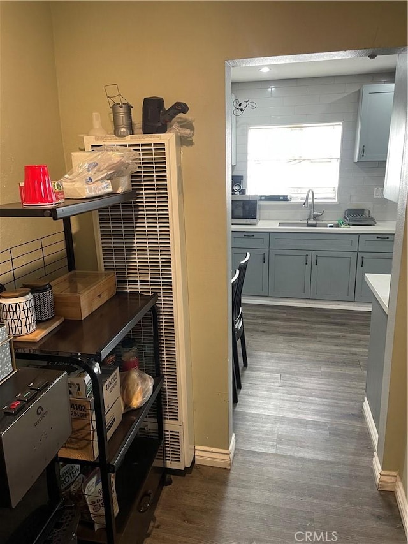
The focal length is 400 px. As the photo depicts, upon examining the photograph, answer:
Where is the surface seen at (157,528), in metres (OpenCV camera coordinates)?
(-0.22, 1.18, 1.86)

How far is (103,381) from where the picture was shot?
59.0 inches

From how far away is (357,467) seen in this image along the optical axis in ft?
7.20

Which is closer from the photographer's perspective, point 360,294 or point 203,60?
point 203,60

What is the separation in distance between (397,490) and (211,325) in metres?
1.21

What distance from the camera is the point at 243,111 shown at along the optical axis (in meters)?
4.78

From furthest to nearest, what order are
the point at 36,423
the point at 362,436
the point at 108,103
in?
the point at 362,436 > the point at 108,103 > the point at 36,423

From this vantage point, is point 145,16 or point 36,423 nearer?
point 36,423

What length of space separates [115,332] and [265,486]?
1.29m

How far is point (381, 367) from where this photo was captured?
2270 millimetres

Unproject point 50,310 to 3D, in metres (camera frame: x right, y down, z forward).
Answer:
(-0.56, 0.14, 1.46)

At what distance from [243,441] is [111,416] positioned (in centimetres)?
117

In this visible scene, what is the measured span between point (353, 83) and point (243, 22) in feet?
10.8

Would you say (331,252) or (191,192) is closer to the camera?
(191,192)

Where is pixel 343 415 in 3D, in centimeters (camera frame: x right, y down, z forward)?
(91, 94, 264)

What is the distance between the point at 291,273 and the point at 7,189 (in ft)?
11.1

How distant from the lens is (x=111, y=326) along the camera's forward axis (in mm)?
1445

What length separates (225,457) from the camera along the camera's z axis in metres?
2.20

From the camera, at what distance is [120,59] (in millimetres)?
1811

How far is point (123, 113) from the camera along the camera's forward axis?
5.68 ft

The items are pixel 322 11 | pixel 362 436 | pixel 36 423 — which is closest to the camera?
pixel 36 423

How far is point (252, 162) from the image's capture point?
4.98m

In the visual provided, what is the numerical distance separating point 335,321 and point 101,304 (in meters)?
3.10
